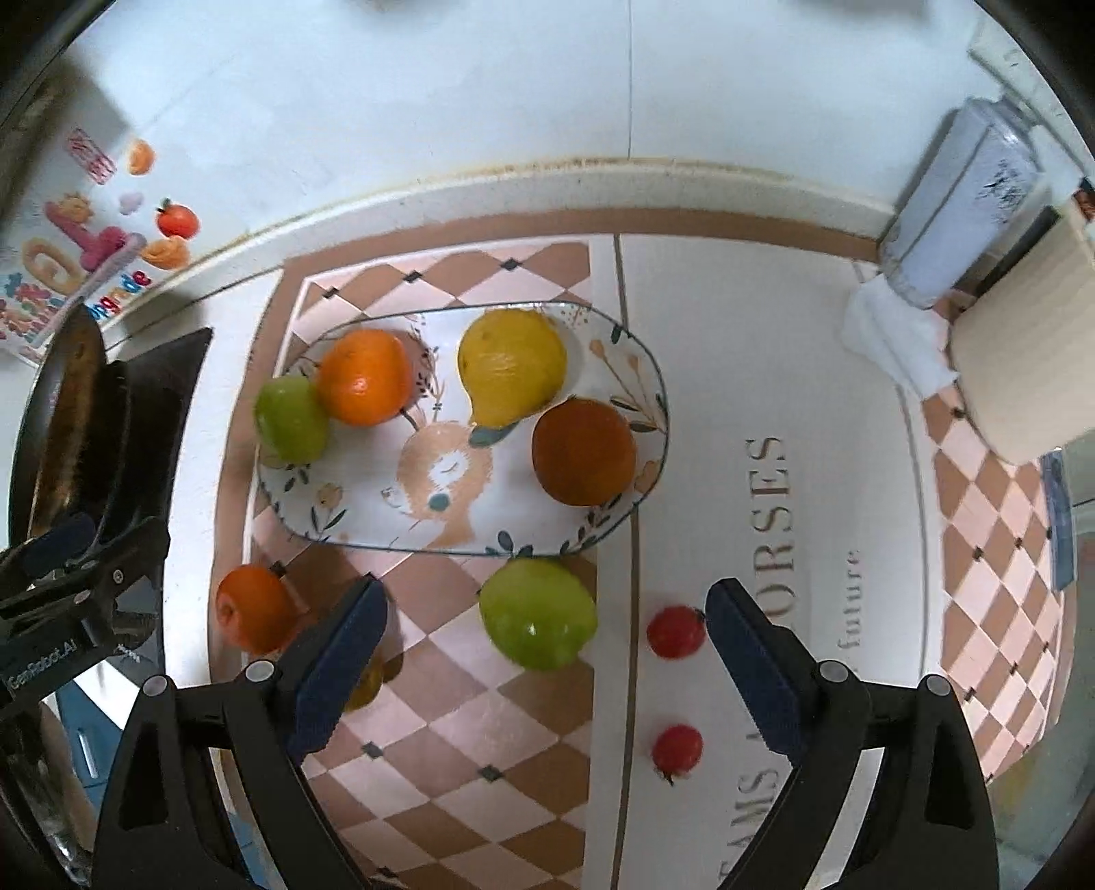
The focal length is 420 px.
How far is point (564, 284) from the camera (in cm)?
29.3
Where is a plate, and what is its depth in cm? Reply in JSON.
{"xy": [423, 480], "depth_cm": 25.7}
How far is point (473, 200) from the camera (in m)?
0.304
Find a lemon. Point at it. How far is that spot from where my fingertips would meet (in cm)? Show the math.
Where the fingertips would meet: pixel (547, 581), depth ≈ 12.9 cm
Lemon: pixel (511, 359), depth ≈ 21.0 cm
Ahead = object depth - fingertip depth = 21.0 - 12.9 = 8.1 cm
Right of the fingertips ≈ -1.8 cm
Down from the fingertips ≈ -9.0 cm
Straight-line distance = √(ahead² + right² + down²) = √(8.1² + (-1.8)² + (-9.0)²) = 12.2 cm
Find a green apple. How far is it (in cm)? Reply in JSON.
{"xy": [538, 613], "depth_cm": 18.8}
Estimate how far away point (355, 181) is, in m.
0.278
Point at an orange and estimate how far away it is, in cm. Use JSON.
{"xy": [367, 378], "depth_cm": 23.0}
